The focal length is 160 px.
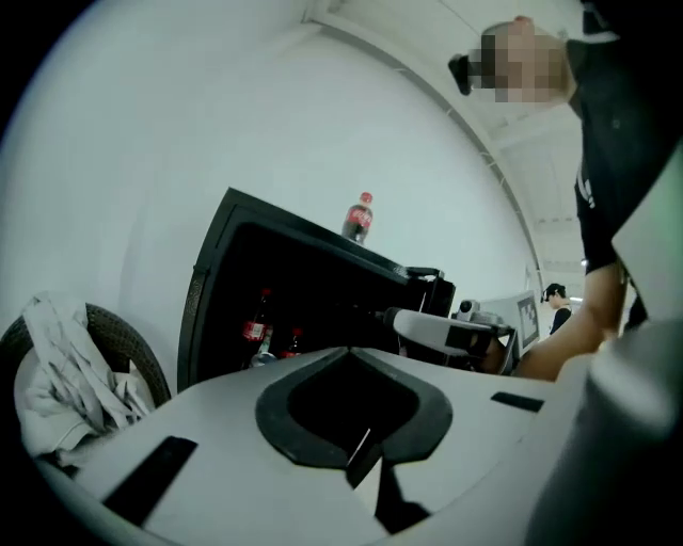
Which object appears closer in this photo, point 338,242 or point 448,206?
point 338,242

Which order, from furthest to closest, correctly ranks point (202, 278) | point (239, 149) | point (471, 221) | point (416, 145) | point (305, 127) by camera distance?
point (471, 221)
point (416, 145)
point (305, 127)
point (239, 149)
point (202, 278)

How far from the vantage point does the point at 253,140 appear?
1.585 ft

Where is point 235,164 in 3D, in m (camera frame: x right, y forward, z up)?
(-0.399, 0.466, 0.397)

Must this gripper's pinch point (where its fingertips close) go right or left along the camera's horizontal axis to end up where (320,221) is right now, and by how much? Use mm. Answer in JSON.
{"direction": "left", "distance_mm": 92}

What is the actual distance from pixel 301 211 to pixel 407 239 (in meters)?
0.494

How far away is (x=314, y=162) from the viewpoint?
577mm

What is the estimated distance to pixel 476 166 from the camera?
1.093 meters

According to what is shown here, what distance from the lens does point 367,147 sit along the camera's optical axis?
66.4 centimetres

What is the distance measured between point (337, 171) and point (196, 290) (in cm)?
65.5

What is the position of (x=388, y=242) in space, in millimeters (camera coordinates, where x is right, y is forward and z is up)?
(202, 690, 129)

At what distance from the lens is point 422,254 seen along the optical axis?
769 millimetres

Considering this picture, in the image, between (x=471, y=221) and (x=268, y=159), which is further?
(x=471, y=221)

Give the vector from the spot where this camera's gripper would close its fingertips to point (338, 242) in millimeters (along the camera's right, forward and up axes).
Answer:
(-14, 124, 96)

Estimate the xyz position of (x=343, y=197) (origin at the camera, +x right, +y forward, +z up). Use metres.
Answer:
(0.000, 0.618, 0.300)

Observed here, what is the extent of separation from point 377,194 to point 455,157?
37.34 inches

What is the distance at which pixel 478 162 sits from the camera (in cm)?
112.2

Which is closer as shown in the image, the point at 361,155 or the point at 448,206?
the point at 361,155

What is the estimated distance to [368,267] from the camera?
0.839 ft

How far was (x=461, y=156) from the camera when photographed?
3.258 feet

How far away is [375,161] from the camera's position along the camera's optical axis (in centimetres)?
67.6

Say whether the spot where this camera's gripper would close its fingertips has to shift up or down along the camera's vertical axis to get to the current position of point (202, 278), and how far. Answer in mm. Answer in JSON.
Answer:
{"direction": "up", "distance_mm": 44}

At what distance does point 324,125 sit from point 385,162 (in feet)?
1.122

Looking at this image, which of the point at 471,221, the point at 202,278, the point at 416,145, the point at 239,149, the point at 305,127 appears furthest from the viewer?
the point at 471,221

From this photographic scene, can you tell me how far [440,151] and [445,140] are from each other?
21.8 centimetres

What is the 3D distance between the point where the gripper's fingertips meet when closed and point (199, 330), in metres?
0.201

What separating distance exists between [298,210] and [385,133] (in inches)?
26.73
